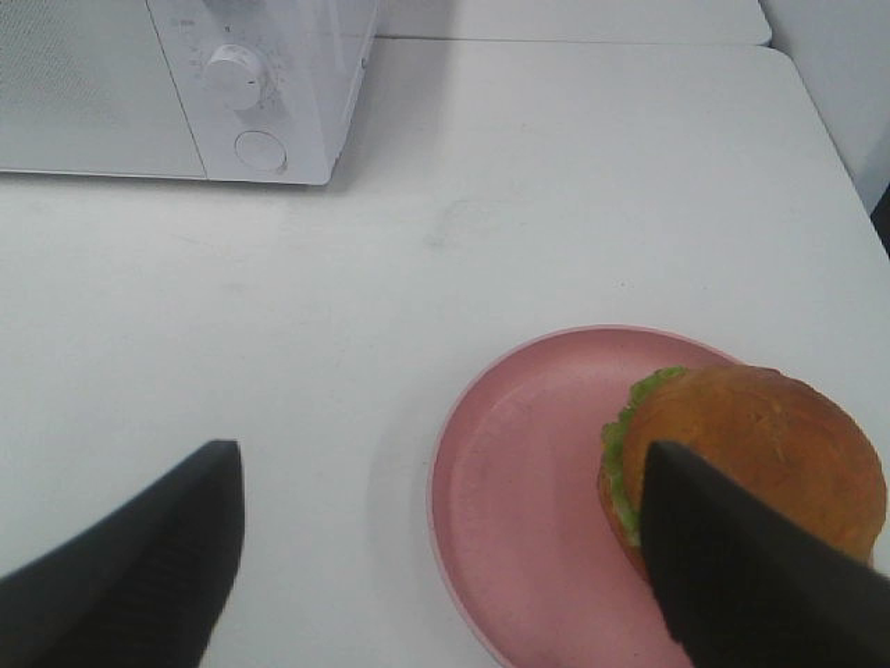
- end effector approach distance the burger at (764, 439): 14cm
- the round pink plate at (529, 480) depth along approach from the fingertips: 21cm
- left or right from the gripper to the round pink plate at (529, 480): right
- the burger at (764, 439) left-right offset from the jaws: 13cm to the right
